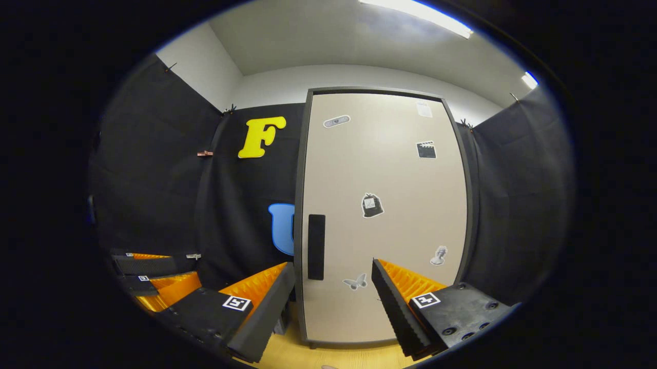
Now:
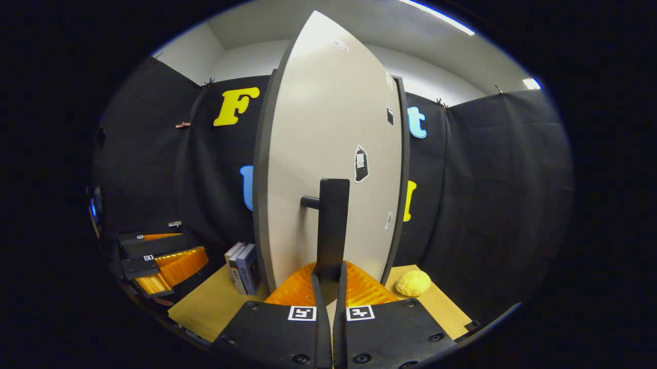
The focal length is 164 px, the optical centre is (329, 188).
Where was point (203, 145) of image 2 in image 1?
[227, 178]
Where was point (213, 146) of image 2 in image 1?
[238, 180]
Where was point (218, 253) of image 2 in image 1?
hidden
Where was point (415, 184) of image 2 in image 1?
hidden
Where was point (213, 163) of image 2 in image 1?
[240, 198]
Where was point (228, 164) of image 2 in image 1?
[255, 201]
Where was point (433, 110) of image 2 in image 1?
[461, 133]
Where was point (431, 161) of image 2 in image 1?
hidden
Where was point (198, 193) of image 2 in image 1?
[222, 228]
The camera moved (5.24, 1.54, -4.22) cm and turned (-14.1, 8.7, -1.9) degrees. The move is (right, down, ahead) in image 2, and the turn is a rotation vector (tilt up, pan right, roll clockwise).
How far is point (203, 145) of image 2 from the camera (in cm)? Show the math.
Same point in image 1: (227, 178)
Lens distortion: too large to triangulate
Estimated depth ≈ 72.3 cm
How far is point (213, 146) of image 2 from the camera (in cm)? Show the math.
Same point in image 1: (238, 180)
Lens distortion: too large to triangulate
Estimated depth ≈ 73.7 cm
